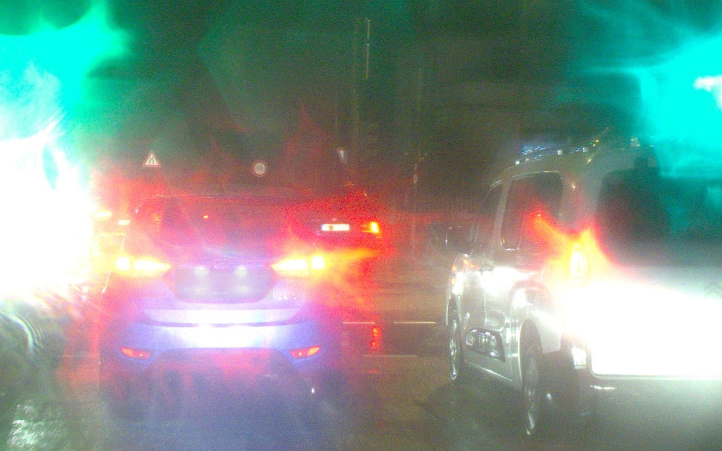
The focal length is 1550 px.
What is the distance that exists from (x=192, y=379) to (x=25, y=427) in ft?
3.72

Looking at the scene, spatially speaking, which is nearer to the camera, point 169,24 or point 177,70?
point 169,24

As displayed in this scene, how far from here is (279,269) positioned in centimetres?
1022

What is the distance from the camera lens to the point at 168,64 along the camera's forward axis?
5509 centimetres

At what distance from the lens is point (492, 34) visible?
61883 millimetres

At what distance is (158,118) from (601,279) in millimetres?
61416

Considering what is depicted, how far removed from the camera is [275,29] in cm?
5548

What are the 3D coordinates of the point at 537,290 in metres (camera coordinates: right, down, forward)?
(1.08, 0.40, 9.50)

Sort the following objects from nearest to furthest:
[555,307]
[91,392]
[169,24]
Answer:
[555,307] → [91,392] → [169,24]

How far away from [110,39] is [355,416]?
50584mm

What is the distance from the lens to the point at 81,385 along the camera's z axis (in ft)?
33.1

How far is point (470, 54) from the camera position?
62377 mm

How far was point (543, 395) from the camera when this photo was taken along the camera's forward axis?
8.31m

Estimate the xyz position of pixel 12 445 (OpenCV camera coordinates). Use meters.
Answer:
(-2.17, 1.36, 9.60)

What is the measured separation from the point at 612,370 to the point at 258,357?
2730 millimetres

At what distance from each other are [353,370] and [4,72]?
976 cm

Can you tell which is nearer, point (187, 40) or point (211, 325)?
point (211, 325)

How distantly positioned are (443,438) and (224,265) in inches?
71.9

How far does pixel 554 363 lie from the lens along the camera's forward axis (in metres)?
8.37

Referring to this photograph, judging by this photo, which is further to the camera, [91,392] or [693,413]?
[91,392]

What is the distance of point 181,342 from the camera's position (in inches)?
400

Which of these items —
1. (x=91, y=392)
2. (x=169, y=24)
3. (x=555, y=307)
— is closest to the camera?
(x=555, y=307)

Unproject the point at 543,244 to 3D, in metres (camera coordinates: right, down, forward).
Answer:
(0.99, 0.10, 8.45)
